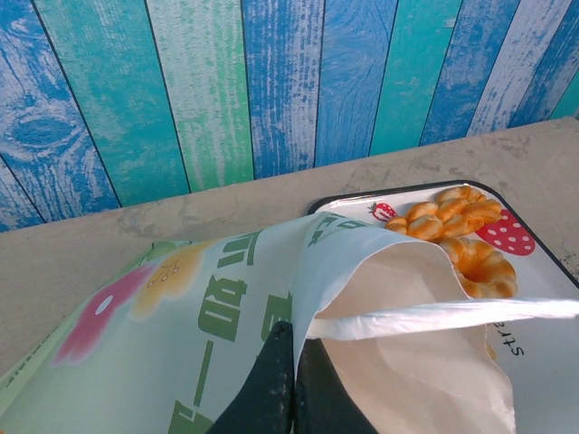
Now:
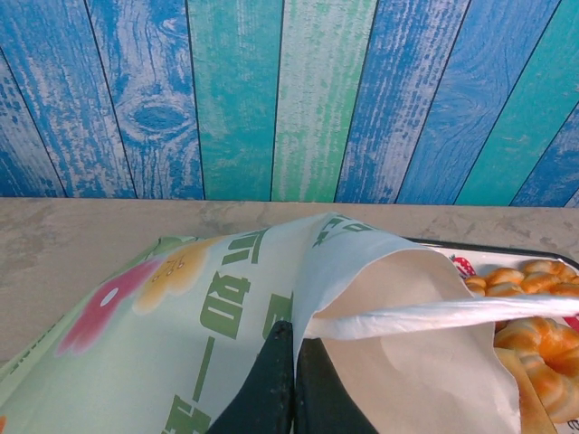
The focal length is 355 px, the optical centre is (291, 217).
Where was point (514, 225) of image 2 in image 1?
[424, 163]
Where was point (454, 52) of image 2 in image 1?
[328, 8]
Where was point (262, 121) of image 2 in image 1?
[157, 113]
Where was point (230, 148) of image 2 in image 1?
[132, 148]
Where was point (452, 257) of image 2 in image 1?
[374, 204]
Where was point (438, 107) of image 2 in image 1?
[327, 64]
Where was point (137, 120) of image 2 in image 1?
[18, 139]
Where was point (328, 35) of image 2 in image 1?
[199, 11]
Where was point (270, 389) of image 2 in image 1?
on the gripper
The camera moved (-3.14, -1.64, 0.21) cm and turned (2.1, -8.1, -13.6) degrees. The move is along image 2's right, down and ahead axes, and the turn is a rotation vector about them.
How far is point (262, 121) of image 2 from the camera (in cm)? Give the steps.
In image 1: (157, 113)
Lens distortion: small
With the camera's turn undone = (157, 113) rotated by (-2.1, 8.1, 13.6) degrees = (237, 109)
Parallax in x = 237 − 262 = -25 px
Pixels from centre = 237 − 291 = -54 px
Depth = (focal length × move right − pixels from centre × move ahead) ÷ parallax = (355 × (-3.14) − (-54) × 0.21) ÷ (-25) = (-1114.7 − (-11.34)) ÷ (-25) = -1103.36 ÷ (-25) = 44.1 cm
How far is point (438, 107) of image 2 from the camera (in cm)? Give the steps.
In image 1: (327, 64)
Lens distortion: small
With the camera's turn undone = (327, 64) rotated by (-2.1, 8.1, 13.6) degrees = (412, 93)
Parallax in x = 412 − 438 = -26 px
Pixels from centre = 412 − 291 = 121 px
Depth = (focal length × move right − pixels from centre × move ahead) ÷ parallax = (355 × (-3.14) − 121 × 0.21) ÷ (-26) = (-1114.7 − 25.41) ÷ (-26) = -1140.11 ÷ (-26) = 43.9 cm
